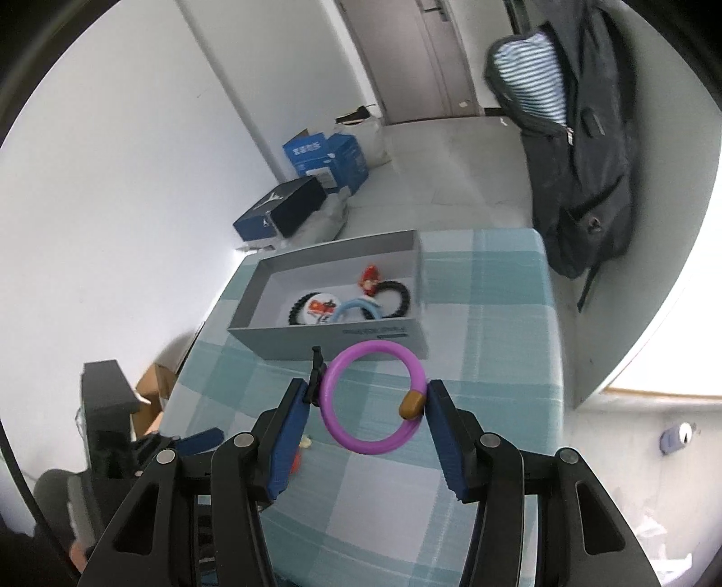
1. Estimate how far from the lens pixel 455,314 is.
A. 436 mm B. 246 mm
B. 246 mm
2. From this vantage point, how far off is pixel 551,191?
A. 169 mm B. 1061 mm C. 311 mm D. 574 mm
C. 311 mm
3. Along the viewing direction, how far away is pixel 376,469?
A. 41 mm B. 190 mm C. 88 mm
B. 190 mm
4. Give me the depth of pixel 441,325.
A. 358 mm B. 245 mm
B. 245 mm
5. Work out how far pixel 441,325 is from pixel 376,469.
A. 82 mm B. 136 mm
B. 136 mm
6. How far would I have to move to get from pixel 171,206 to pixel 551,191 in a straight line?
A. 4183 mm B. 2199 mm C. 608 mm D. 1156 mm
D. 1156 mm
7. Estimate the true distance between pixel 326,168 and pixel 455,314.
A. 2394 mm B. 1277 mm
B. 1277 mm
